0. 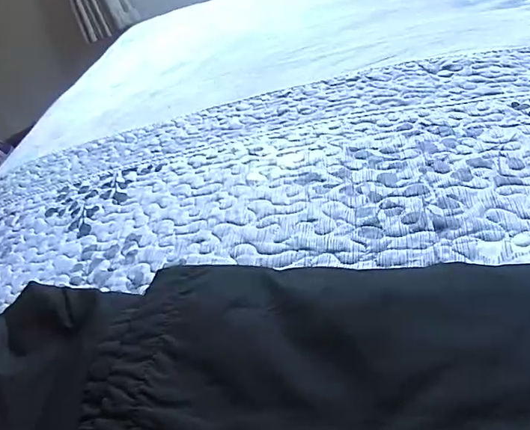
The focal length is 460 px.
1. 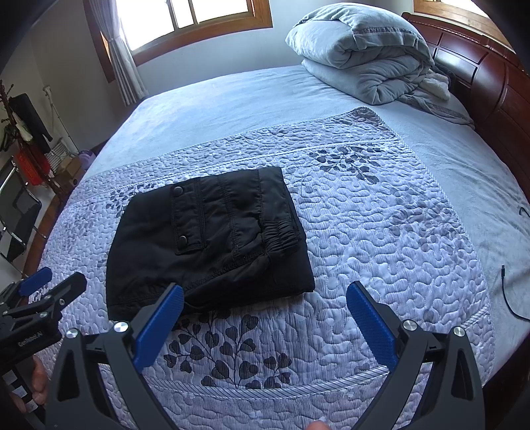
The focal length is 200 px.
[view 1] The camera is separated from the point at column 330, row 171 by 43 centimeters.
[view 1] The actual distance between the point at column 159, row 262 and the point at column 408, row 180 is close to 52 centimeters.
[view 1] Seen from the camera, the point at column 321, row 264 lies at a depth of 30 centimeters.
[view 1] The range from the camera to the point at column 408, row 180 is 37 centimeters.
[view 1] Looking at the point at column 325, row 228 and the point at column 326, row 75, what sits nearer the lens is the point at column 325, row 228.
